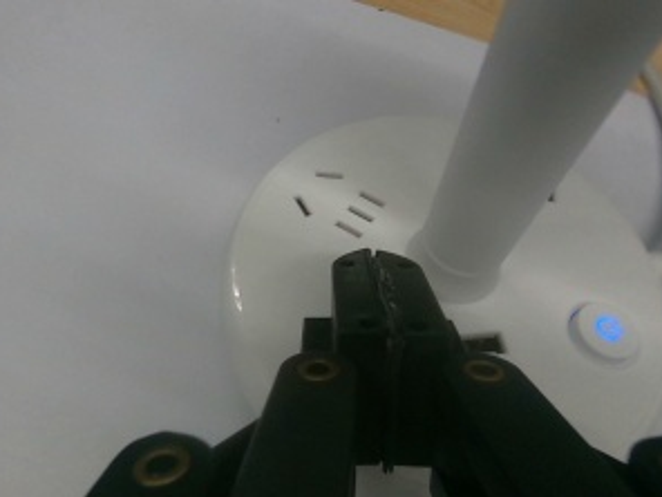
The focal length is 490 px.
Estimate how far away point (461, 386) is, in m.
0.07
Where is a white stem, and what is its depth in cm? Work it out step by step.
Position in the image: (542, 124)
Opposite edges: (475, 84), (578, 156)
Apparent size = √((578 - 475)² + (156 - 84)²) = 126 px
Physical size ≈ 2.2 cm
Distance = focal length · physical size / apparent size = 490 · 2.2 / 126 = 8.6 cm
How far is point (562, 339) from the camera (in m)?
0.12
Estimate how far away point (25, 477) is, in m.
0.12
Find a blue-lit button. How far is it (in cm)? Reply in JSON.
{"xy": [607, 327], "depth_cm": 11.9}
